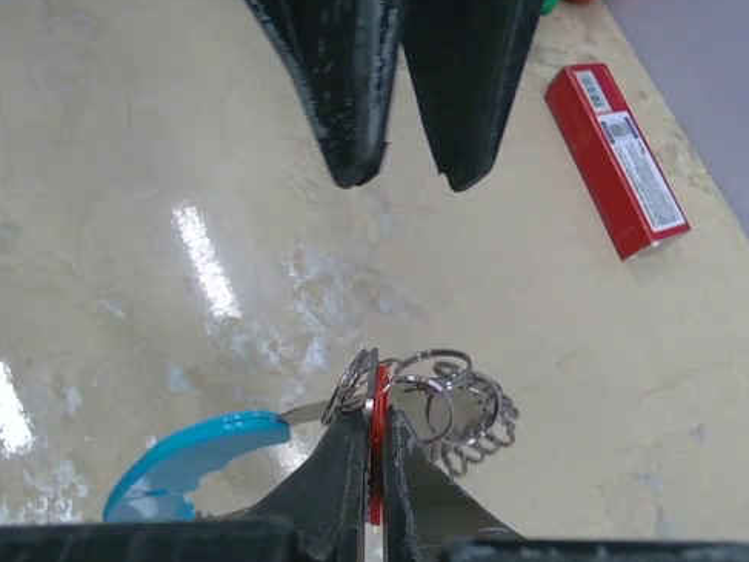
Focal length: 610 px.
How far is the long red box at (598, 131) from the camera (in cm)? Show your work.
Physical size ~ 18.7 cm
Edge pixels: (566, 68), (657, 246)
Size in the image = sqrt((657 - 566)**2 + (246 - 68)**2) = 200 px
Distance from the camera = focal length * physical size / size in the image = 610 * 18.7 / 200 = 57.0 cm
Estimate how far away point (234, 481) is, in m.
0.424
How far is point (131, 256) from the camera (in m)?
0.451
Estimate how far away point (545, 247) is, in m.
0.544
